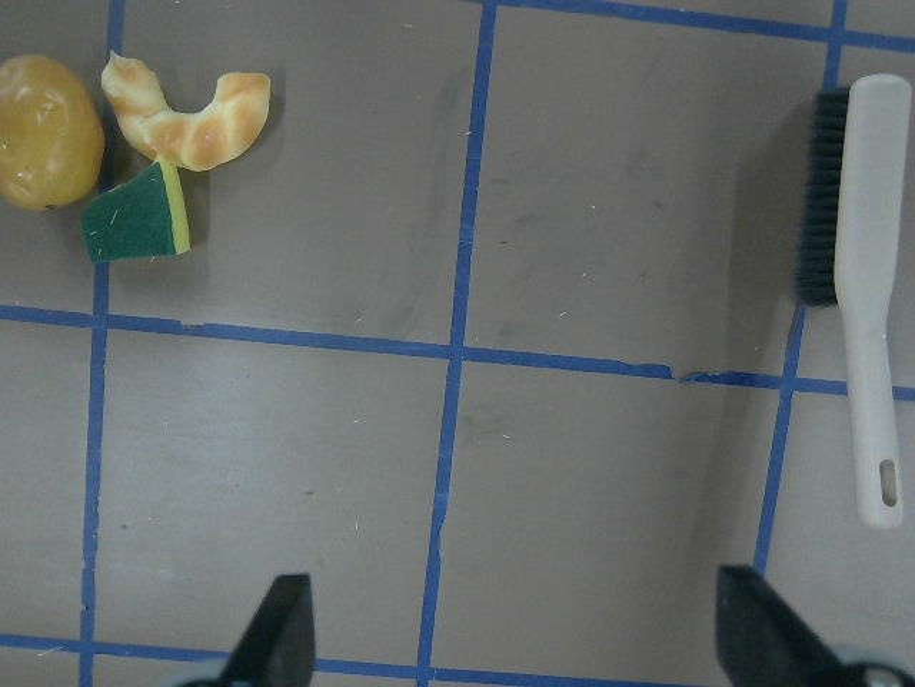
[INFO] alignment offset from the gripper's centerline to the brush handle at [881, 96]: Right by 24.9 cm; up by 18.6 cm
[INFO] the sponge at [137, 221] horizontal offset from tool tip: Left by 21.7 cm
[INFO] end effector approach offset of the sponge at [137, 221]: 26.7 cm
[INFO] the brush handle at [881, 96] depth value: 41.4 cm
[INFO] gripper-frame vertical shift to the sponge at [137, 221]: Up by 10.9 cm
